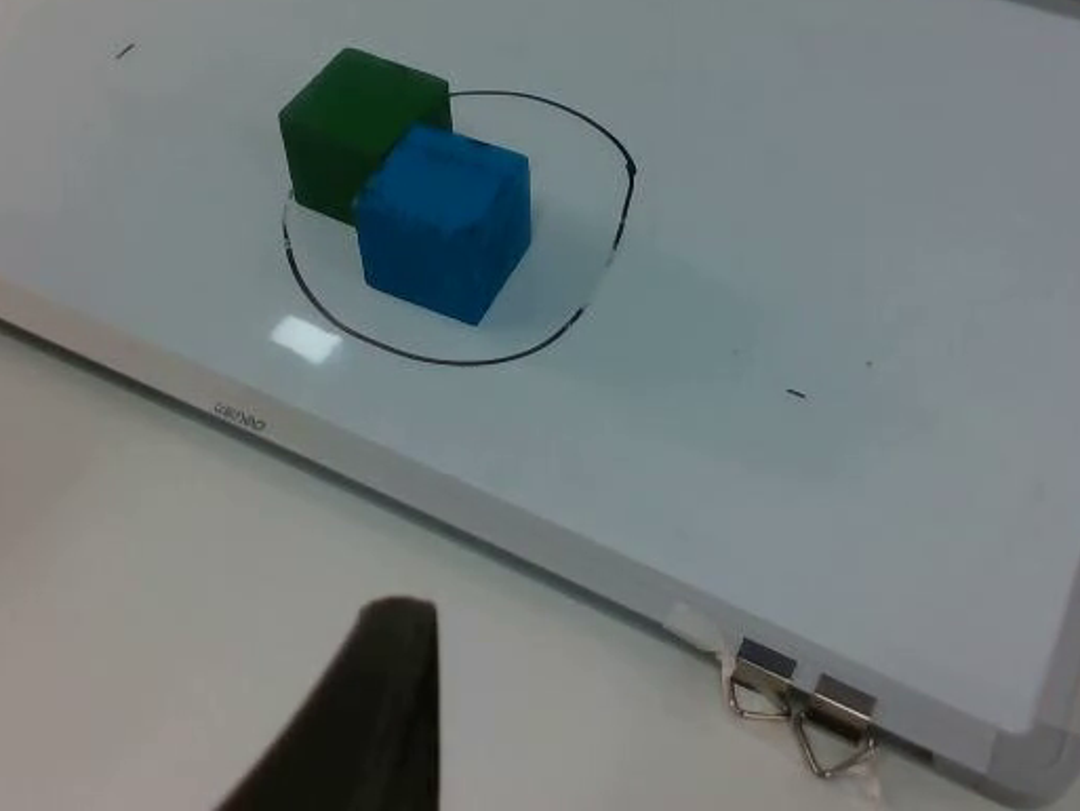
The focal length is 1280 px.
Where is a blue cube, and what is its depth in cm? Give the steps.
Position in the image: (445, 209)
Edges: (414, 301), (472, 139)
Size in the image = √((472 - 414)² + (301 - 139)²) = 172 px
Actual size ≈ 6.6 cm
Distance from the camera = focal length · actual size / size in the image = 1280 · 6.6 / 172 = 49.1 cm
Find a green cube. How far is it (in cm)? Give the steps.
Position in the image: (342, 125)
Edges: (294, 188), (414, 70)
Size in the image = √((414 - 294)² + (188 - 70)²) = 168 px
Actual size ≈ 7.0 cm
Distance from the camera = focal length · actual size / size in the image = 1280 · 7.0 / 168 = 53.3 cm
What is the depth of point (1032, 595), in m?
0.415
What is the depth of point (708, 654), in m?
0.408
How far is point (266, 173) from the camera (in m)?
0.560
